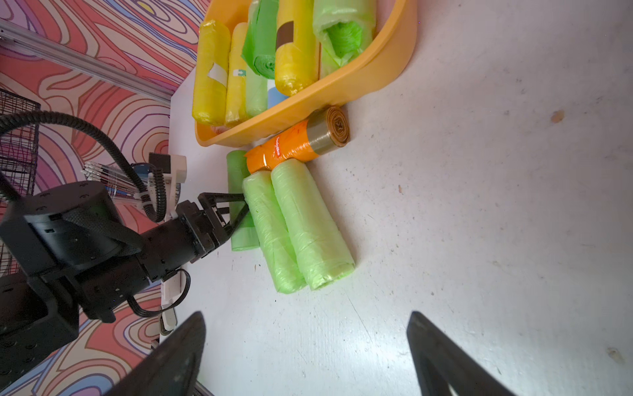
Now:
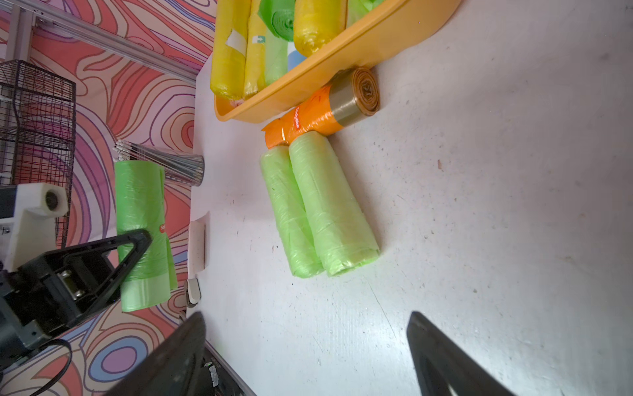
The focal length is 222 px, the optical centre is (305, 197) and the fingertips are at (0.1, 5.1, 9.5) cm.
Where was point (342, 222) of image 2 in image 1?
[322, 241]
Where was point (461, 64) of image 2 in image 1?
[412, 109]
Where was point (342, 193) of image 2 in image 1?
[321, 214]
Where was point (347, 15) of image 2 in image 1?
[320, 65]
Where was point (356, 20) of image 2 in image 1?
[328, 71]
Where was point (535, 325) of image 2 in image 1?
[476, 317]
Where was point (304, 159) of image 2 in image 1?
[285, 184]
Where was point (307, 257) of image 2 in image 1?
[290, 274]
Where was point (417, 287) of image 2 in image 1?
[387, 294]
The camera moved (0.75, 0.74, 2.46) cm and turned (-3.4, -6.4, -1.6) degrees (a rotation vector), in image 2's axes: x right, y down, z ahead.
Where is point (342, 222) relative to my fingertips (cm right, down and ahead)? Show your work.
Same point in image 1: (322, 241)
Lens distortion: small
With the camera's turn undone = (322, 241) rotated by (3.4, 6.4, 1.6) degrees = (346, 229)
Disparity in y = 229 − 222 = 7 px, too small to triangulate
Depth by eye ≈ 20.1 cm
Right of the camera ≈ 3.3 cm
Down from the camera ≈ 2.1 cm
Offset = (right, down, depth) − fingertips = (3.3, 2.1, 20.1) − (0.1, 5.1, 9.5) = (3.2, -3.0, 10.6) cm
Would closing now pinch that exact spot? no
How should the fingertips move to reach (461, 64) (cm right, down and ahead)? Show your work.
Same point in image 1: (412, 109)
Lens distortion: small, but non-square pixels can throw off triangulation
Depth by eye ≈ 17.4 cm
Right of the camera ≈ 12.2 cm
Down from the camera ≈ -9.8 cm
Offset = (right, down, depth) − fingertips = (12.2, -9.8, 17.4) − (0.1, 5.1, 9.5) = (12.1, -14.9, 7.9) cm
Would closing now pinch that exact spot? no
